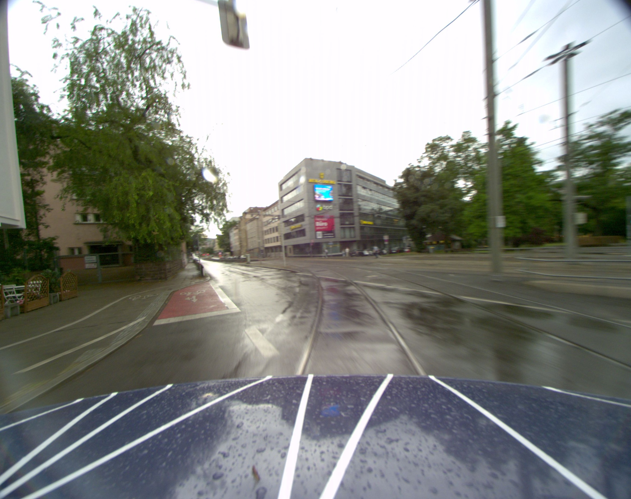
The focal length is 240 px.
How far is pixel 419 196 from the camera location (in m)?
33.0

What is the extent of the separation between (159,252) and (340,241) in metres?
37.1

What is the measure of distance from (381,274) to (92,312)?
43.9 ft

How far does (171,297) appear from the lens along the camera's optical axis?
1006cm

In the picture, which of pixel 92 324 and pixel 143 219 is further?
pixel 143 219

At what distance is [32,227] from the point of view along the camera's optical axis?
45.7 ft

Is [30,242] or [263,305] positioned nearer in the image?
[263,305]

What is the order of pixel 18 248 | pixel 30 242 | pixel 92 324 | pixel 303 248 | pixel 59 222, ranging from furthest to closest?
pixel 303 248 > pixel 59 222 > pixel 30 242 > pixel 18 248 > pixel 92 324

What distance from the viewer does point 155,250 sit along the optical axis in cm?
1631

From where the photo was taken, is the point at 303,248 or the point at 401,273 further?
the point at 303,248

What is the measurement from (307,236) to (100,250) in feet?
103

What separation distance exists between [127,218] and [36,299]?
6636 mm

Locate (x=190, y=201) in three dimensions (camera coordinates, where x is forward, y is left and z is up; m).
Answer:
(18.97, 10.12, 3.89)

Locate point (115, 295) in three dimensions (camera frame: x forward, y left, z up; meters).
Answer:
(11.17, 9.72, -2.24)

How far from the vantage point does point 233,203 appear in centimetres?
1823

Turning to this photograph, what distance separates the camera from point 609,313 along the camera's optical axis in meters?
5.33

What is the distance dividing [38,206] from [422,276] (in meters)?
22.9

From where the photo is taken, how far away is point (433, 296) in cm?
788

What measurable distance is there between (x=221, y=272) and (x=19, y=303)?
14917 millimetres

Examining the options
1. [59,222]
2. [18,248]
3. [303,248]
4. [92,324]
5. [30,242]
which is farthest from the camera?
[303,248]

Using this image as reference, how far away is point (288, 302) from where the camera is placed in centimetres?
787

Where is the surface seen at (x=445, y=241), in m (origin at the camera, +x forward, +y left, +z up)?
(44.78, -24.44, 1.42)

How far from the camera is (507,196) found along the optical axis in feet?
81.5
